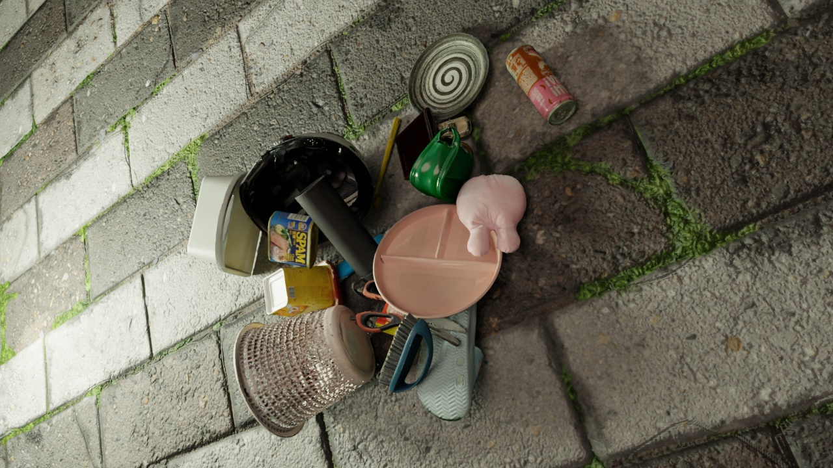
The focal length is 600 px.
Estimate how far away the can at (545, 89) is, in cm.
102.3
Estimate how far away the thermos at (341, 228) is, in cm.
109.4
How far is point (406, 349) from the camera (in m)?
0.950
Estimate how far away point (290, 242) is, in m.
1.105
